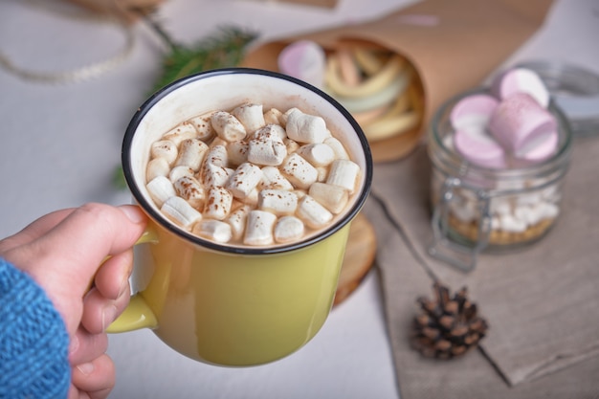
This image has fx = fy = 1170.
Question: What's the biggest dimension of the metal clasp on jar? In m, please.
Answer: 0.05 m

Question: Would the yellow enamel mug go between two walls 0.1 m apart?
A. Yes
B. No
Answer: A

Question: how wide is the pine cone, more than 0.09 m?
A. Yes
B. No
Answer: B

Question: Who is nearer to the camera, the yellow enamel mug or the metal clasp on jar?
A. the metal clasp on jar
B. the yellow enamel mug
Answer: B

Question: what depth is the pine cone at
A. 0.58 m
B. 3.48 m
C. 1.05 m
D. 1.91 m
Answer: A

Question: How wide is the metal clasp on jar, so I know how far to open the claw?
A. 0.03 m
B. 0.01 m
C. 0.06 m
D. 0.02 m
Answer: A

